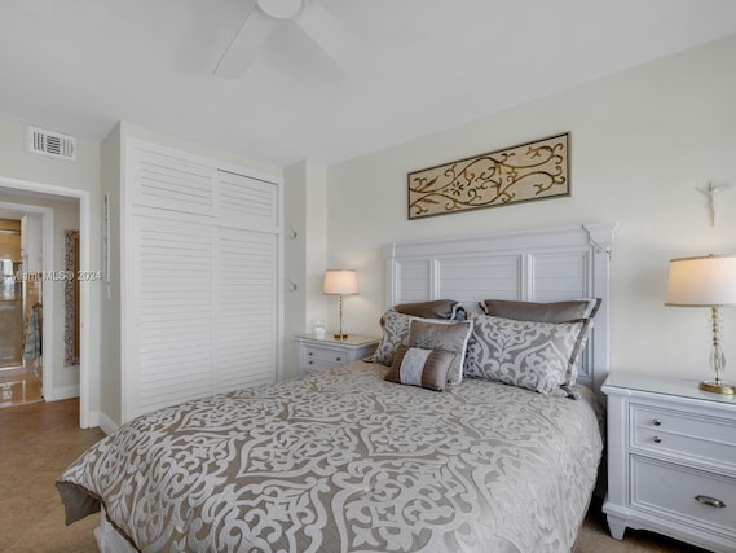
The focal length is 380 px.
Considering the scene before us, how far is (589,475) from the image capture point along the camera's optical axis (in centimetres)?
162

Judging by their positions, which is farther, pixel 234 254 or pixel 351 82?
pixel 234 254

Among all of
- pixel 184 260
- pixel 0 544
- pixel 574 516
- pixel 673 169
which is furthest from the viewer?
pixel 184 260

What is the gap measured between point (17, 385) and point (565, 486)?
5.77 m

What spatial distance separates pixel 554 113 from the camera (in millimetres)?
2468

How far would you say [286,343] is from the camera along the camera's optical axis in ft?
12.6

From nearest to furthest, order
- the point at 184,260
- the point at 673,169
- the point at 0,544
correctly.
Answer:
1. the point at 0,544
2. the point at 673,169
3. the point at 184,260

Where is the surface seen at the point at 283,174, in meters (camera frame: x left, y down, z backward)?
(0.89, -1.08, -3.91)

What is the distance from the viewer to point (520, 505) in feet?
3.40

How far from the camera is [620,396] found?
184cm

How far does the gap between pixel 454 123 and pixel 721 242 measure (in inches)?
69.2

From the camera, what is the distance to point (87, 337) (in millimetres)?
3070

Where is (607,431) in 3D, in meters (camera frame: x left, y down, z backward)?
(-1.18, 0.77, -1.91)

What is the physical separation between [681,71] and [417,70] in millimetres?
1397

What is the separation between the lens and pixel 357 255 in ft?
11.6

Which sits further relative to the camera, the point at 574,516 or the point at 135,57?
the point at 135,57

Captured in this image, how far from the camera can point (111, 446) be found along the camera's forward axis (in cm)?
143

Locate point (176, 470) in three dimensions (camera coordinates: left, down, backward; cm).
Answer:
(58, 59, -111)

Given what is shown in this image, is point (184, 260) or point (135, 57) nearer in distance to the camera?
point (135, 57)

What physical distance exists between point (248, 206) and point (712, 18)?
334cm

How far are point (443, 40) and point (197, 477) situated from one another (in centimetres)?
216

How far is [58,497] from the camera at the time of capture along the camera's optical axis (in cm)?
206

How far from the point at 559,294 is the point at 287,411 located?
1.78 metres
